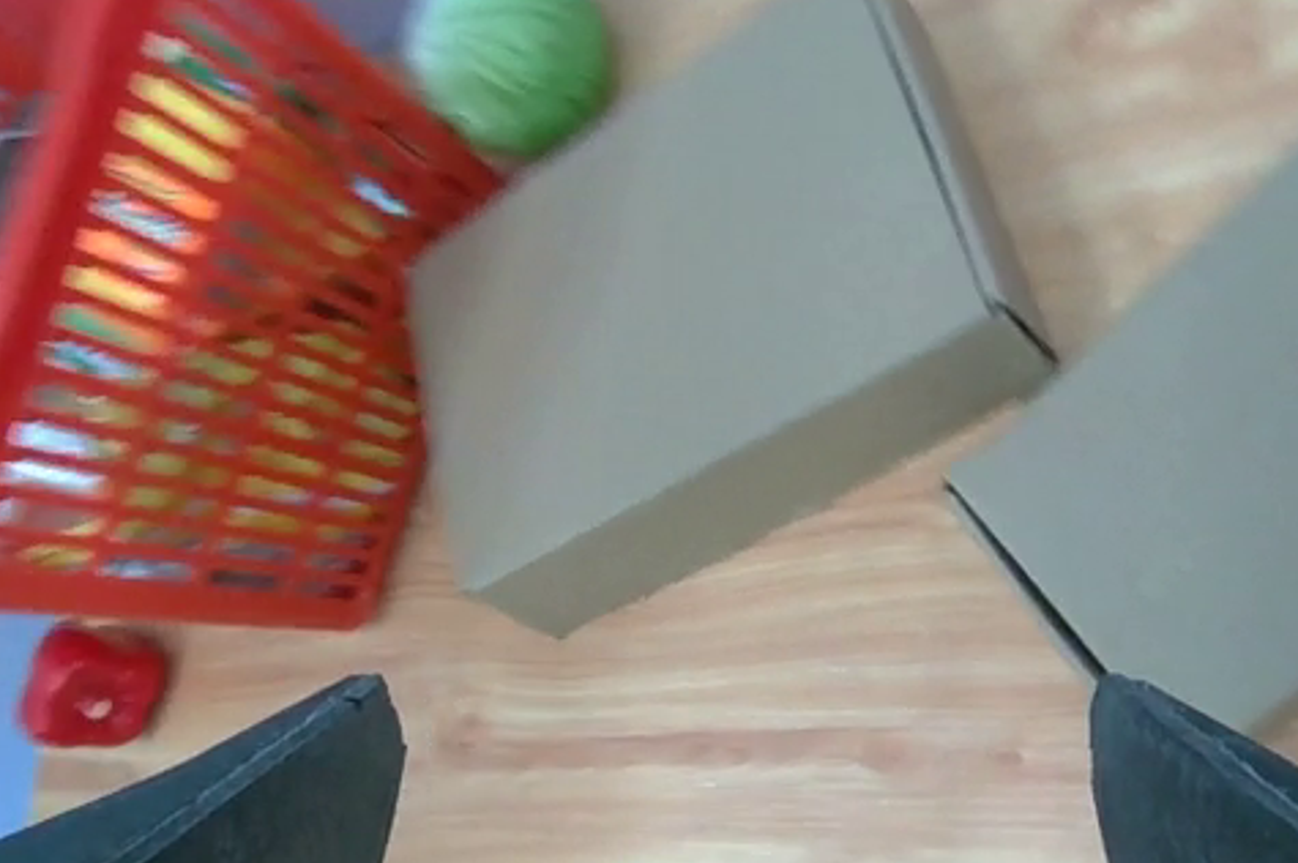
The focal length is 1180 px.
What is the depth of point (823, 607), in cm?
48.0
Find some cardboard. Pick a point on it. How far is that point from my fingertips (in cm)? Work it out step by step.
Where the fingertips would meet: pixel (695, 706), depth ≈ 14.9 cm
Cardboard: pixel (725, 312), depth ≈ 45.8 cm
Forward = object depth - fingertip depth = 45.8 - 14.9 = 30.9 cm
Right of the fingertips ≈ -0.1 cm
Down from the fingertips ≈ -11.6 cm
Total distance = √(forward² + right² + down²) = √(30.9² + (-0.1)² + (-11.6)²) = 33.0 cm
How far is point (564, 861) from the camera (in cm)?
52.7
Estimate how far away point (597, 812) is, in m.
0.522
